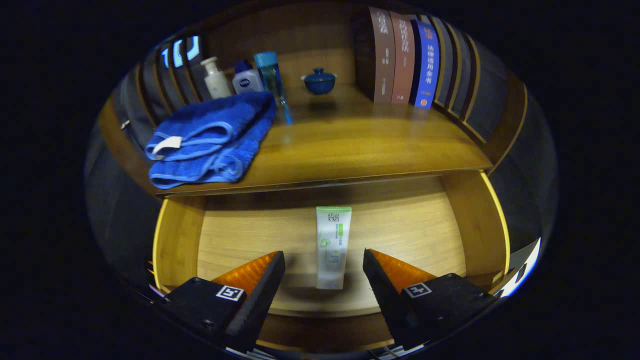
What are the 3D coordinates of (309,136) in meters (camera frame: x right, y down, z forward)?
(-0.018, -0.073, 0.199)

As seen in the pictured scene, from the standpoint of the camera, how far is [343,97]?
0.28 meters

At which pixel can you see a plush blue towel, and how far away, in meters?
(213, 138), 0.145 meters

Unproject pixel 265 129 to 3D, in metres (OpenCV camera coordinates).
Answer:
(-0.082, -0.091, 0.206)

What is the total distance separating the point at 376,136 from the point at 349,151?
50 millimetres

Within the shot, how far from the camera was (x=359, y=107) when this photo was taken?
24.6 centimetres

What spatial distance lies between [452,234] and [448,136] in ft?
0.61

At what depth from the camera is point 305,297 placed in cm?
17.6

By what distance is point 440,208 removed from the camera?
0.24 m

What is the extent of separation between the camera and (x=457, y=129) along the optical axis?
0.664ft

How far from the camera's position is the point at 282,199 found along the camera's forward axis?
278 millimetres

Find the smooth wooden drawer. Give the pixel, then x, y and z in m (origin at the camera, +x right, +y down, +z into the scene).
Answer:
(399, 225), at (0.119, 0.070, 0.231)

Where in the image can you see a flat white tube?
(332, 247)

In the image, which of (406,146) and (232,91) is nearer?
(406,146)

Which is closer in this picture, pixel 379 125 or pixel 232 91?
pixel 379 125

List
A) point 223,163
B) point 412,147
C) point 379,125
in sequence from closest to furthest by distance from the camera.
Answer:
point 223,163, point 412,147, point 379,125

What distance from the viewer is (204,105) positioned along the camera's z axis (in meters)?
0.18

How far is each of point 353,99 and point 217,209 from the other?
361mm

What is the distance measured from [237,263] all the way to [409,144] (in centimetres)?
32.1

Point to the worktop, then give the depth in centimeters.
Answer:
(360,145), 18.1 centimeters

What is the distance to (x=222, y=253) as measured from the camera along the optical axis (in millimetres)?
219
